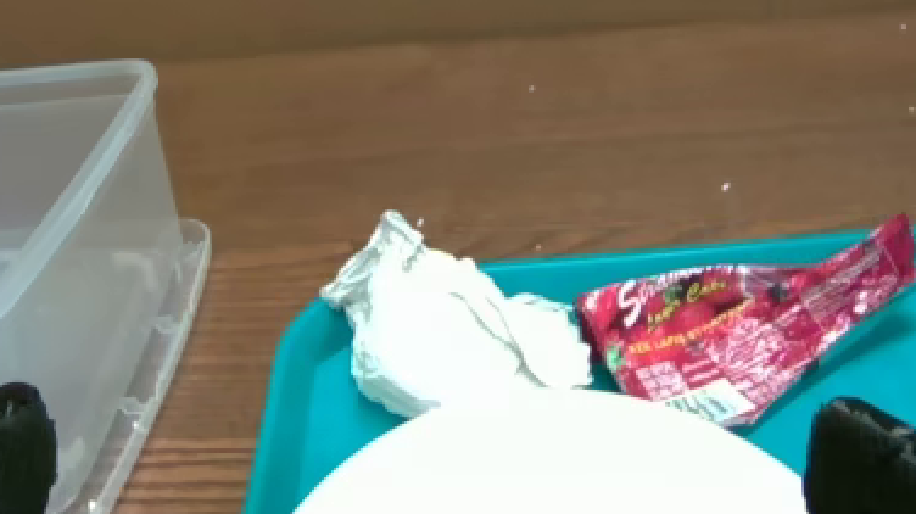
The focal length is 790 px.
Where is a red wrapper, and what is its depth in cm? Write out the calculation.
Location: (710, 337)
Endpoints: (612, 370), (882, 305)
Size in pixels = √((882 - 612)² + (370 - 305)²) = 278 px
Actual size ≈ 10.7 cm
Distance = focal length · actual size / size in pixels = 790 · 10.7 / 278 = 30.4 cm
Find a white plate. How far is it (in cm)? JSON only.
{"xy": [602, 476], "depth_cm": 25.5}
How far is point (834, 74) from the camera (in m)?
0.51
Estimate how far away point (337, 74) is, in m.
0.59
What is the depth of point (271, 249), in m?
0.41
